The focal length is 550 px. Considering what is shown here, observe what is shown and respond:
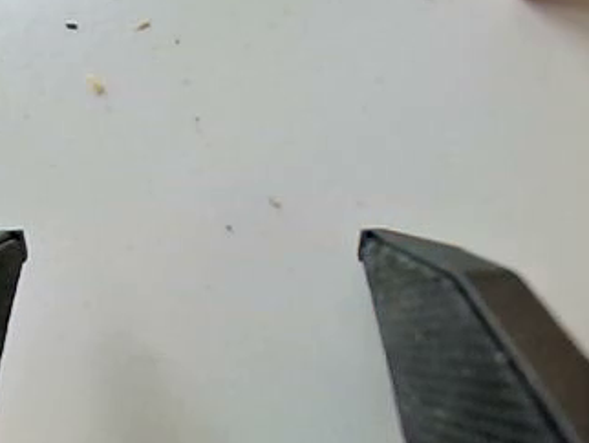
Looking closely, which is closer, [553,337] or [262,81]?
[553,337]

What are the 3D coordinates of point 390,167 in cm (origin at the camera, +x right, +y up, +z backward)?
(1.9, 1.1, -11.5)

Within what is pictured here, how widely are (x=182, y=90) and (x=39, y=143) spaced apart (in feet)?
0.117

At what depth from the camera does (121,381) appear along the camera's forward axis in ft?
0.344

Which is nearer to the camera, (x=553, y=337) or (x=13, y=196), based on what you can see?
(x=553, y=337)

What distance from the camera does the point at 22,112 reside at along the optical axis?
0.125m

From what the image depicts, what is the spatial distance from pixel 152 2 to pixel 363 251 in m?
0.078

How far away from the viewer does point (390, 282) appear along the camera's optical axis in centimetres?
9.7

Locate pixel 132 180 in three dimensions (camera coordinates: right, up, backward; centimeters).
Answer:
(-3.6, 0.9, -11.8)

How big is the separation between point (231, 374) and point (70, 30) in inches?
3.57

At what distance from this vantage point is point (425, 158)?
11.5 centimetres

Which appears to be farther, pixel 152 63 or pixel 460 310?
pixel 152 63

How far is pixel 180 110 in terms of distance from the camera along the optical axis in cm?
12.2

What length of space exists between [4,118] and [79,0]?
0.114ft

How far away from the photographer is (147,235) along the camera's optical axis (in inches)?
4.51

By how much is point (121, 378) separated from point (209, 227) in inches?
1.36

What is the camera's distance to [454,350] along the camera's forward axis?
73 millimetres

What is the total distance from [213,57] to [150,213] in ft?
0.127

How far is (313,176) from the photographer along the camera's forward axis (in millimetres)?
116

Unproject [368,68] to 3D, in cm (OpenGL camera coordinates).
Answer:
(1.5, 3.3, -12.1)

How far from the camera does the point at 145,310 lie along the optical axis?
0.109 meters
